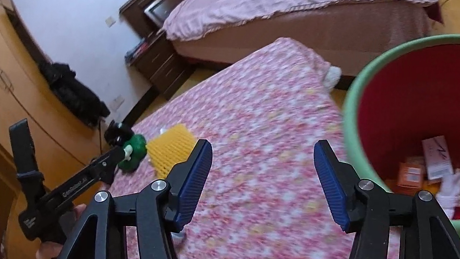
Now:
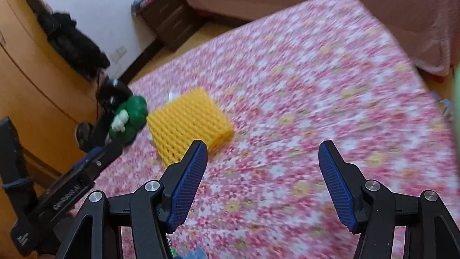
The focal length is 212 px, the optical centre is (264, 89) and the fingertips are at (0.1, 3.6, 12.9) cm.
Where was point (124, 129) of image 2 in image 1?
[129, 158]
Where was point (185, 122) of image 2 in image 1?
[174, 147]
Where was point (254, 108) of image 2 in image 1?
[215, 133]
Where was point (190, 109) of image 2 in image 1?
[175, 138]
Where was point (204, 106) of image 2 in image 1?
[185, 136]
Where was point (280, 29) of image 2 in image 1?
[236, 75]
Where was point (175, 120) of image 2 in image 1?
[165, 145]
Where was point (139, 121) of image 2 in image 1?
[140, 152]
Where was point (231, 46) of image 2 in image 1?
[204, 92]
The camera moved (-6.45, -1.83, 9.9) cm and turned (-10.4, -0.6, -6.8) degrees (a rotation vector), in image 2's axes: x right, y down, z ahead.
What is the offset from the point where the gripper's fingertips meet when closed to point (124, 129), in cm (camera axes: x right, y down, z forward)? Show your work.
Match in image 1: (129, 158)
Lens distortion: too large to triangulate
Depth by eye ~ 26.5 cm
Right of the camera ~ -21.3 cm
Down from the camera ~ 6.1 cm
From the fingertips = (right, down, depth) - fingertips = (-21.3, 6.1, 26.5) - (0.1, 3.6, 12.9) = (-21.4, 2.5, 13.6) cm
Is that point where the fingertips would close? no
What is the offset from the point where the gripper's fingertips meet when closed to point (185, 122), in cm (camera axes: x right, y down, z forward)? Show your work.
Match in image 1: (174, 147)
Lens distortion: too large to triangulate
Depth by eye ~ 20.9 cm
Right of the camera ~ -8.3 cm
Down from the camera ~ 3.5 cm
From the fingertips = (right, down, depth) - fingertips = (-8.3, 3.5, 20.9) - (0.1, 3.6, 12.9) = (-8.4, -0.1, 8.0) cm
Is that point where the fingertips would close? no
